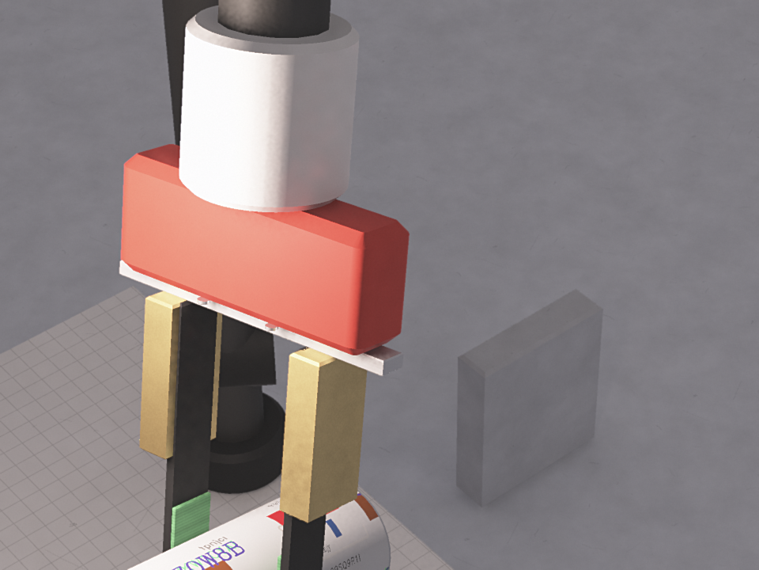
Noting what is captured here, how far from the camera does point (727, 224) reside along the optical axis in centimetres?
299.3

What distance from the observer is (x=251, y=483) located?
1.45 metres

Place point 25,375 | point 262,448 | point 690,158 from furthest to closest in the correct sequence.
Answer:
1. point 690,158
2. point 25,375
3. point 262,448

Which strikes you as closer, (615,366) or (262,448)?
(262,448)

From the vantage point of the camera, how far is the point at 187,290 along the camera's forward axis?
865mm

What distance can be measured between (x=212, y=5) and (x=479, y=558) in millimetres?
1464

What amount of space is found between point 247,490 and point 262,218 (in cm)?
64.2

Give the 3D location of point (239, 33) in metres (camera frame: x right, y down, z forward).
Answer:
(-0.049, -0.088, 0.804)

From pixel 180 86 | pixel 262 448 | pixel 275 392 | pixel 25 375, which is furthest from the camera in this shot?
pixel 275 392

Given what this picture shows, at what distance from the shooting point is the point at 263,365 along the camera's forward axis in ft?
4.57

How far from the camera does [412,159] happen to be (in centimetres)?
310.5

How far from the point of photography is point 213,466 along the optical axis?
143.6 centimetres

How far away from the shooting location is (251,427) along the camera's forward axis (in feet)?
4.72

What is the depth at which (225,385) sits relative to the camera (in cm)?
140.1

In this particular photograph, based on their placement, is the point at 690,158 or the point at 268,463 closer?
the point at 268,463

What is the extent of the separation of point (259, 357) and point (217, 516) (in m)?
0.12

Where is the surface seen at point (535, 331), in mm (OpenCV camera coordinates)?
(172, 51, 2530)

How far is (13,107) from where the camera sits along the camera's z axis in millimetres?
3204

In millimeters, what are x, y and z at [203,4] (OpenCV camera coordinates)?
(-90, -144, 1178)

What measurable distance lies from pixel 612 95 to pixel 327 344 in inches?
95.39

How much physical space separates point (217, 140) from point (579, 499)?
186.2 centimetres

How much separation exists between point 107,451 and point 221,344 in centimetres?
14.9
